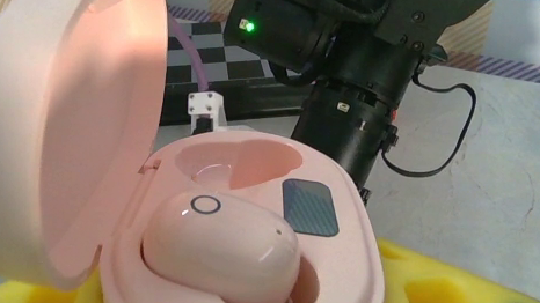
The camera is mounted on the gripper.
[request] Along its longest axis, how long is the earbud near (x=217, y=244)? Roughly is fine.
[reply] 2cm
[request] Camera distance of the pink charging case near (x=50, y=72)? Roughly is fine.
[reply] 5cm
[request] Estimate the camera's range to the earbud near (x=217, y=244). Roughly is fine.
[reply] 6cm
